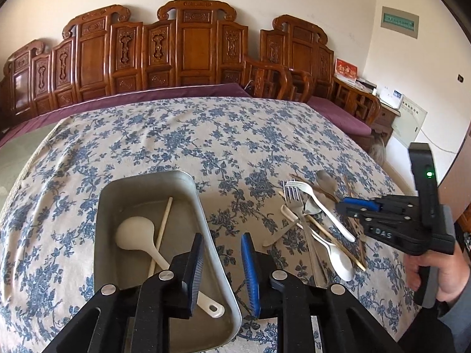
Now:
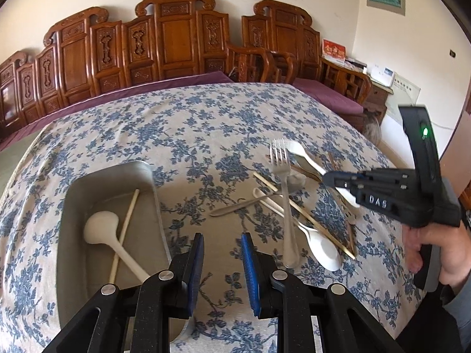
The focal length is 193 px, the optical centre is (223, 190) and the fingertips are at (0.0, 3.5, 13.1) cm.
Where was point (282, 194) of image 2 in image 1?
[304, 212]
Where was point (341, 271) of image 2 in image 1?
[353, 281]
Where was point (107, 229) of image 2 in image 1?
[143, 236]
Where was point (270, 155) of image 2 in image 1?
[293, 174]
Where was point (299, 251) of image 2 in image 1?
[320, 263]
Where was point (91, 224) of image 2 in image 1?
[124, 229]
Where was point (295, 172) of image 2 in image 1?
[315, 192]
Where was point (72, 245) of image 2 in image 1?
[105, 249]
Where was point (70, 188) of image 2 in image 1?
[102, 190]
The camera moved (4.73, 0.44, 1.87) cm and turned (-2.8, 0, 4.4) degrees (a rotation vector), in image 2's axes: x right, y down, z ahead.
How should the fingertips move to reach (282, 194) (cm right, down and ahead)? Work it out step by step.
Match in image 1: (304, 212)
Lens distortion: too large to triangulate
Depth ≈ 26.8 cm
Right of the camera ≈ 8.5 cm
Down from the camera ≈ 0.5 cm
From the fingertips = (right, down, depth) − fingertips = (8.5, 0.5, 26.8) − (0.0, 3.5, 13.1) = (8.5, -3.0, 13.7) cm
Between the fingers? no
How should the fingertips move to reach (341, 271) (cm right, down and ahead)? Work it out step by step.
Match in image 1: (353, 281)
Lens distortion: too large to triangulate
Depth ≈ 18.9 cm
Right of the camera ≈ 14.4 cm
Down from the camera ≈ 9.9 cm
From the fingertips = (right, down, depth) − fingertips = (14.4, 9.9, 18.9) − (0.0, 3.5, 13.1) = (14.4, 6.4, 5.8) cm
Between the fingers? no
